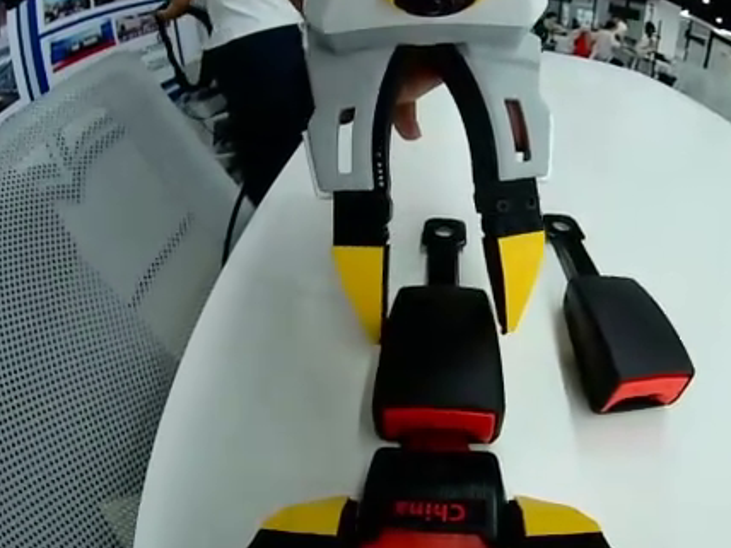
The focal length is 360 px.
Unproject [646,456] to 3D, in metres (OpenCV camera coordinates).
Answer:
(0.126, 0.080, 0.111)

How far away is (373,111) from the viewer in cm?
13.5

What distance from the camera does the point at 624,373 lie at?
116 mm

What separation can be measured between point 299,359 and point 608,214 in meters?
0.26

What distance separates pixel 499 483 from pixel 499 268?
0.09 metres

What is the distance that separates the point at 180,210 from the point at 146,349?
10.4 cm

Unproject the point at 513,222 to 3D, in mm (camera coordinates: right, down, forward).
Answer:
(62, -23, 144)

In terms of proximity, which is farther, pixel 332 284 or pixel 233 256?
pixel 233 256

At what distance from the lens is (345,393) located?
0.16 m

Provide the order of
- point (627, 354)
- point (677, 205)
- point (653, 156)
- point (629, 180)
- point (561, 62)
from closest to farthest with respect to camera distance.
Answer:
point (627, 354), point (677, 205), point (629, 180), point (653, 156), point (561, 62)

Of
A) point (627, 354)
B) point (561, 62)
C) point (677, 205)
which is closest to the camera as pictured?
point (627, 354)

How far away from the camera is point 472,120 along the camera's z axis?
0.14m

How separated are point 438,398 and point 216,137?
190.7 cm

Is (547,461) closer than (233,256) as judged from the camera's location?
Yes

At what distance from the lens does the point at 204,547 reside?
0.372ft

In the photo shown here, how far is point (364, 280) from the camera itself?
0.510 ft

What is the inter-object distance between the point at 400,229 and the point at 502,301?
4.48 inches

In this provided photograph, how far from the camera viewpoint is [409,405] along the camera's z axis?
0.404ft

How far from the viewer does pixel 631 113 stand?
50.0 cm

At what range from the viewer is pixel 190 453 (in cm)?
14.9

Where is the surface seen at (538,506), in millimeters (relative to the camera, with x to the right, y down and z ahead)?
(49, 66, 79)

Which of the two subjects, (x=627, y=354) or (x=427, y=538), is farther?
(x=627, y=354)

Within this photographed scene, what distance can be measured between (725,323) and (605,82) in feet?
2.93
